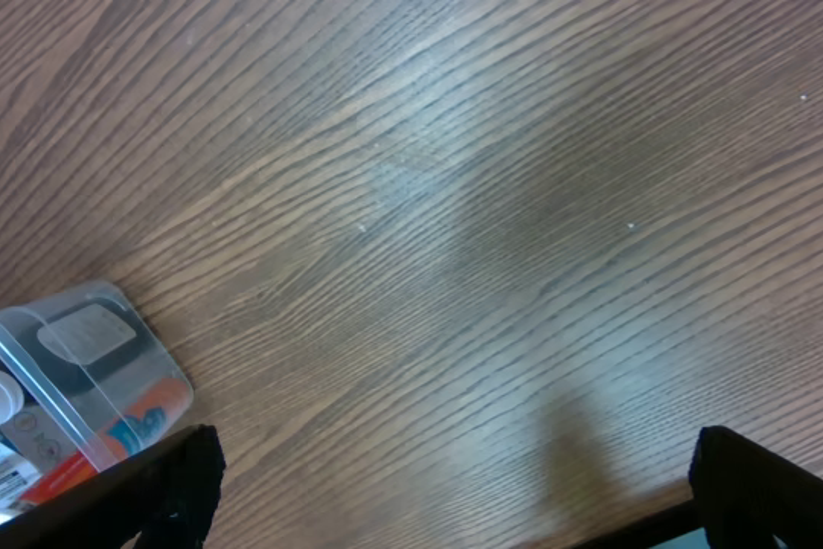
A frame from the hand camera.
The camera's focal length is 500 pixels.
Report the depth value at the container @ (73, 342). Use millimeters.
296 millimetres.

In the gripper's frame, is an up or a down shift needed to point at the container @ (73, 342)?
Down.

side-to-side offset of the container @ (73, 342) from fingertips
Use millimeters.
228 millimetres to the left.

